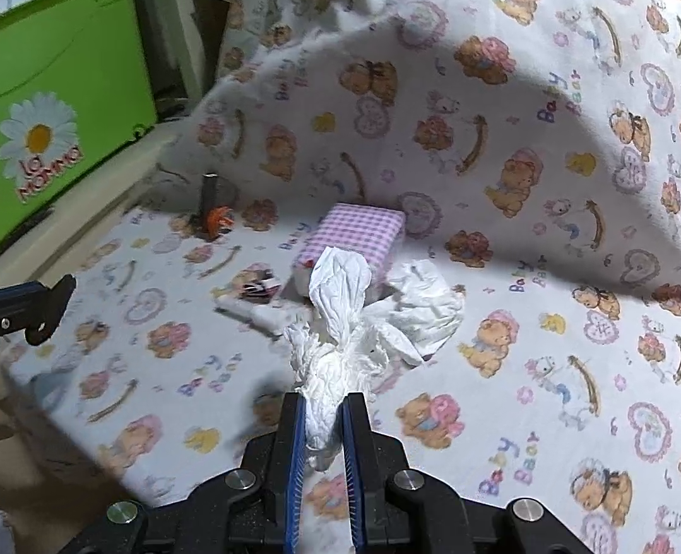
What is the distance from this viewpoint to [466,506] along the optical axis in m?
0.068

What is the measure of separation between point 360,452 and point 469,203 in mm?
199

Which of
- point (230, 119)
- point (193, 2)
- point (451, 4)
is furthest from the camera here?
point (193, 2)

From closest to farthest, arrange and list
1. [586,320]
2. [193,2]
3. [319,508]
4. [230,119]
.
1. [319,508]
2. [586,320]
3. [230,119]
4. [193,2]

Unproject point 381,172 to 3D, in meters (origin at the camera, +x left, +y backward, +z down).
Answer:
(-0.028, -0.255, -0.071)

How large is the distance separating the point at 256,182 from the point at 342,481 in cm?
23.1

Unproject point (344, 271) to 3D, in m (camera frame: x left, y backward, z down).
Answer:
(-0.002, -0.158, -0.002)

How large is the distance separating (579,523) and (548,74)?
22.7 cm

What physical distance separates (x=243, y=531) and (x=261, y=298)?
19.5cm

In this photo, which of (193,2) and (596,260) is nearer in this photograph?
(596,260)

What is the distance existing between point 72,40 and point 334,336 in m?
0.466

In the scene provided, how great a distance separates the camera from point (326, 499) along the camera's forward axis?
0.152m

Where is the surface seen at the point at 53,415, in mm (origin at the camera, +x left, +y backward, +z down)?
(188, -190, 87)

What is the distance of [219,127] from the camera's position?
10.67 inches

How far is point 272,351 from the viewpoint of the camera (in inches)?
8.58

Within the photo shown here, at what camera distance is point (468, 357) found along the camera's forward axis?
0.202 m

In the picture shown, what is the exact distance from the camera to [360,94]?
0.225 meters

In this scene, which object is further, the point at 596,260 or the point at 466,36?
the point at 596,260

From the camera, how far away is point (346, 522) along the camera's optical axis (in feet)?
0.470

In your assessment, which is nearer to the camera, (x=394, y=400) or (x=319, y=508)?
(x=319, y=508)

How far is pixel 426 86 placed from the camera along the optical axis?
0.204m

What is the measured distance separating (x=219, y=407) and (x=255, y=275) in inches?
4.09

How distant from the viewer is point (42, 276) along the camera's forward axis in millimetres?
337
